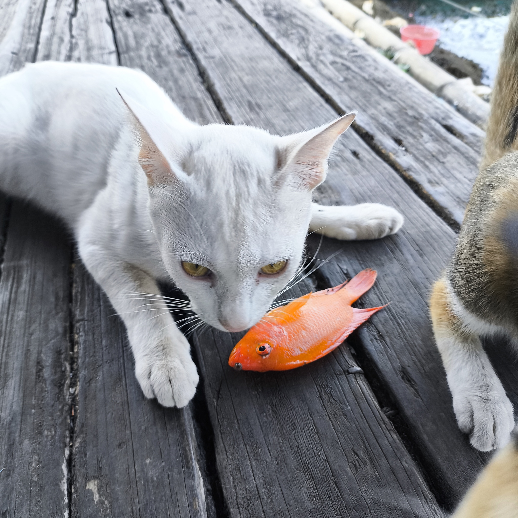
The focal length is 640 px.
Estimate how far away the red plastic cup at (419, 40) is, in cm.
115.9
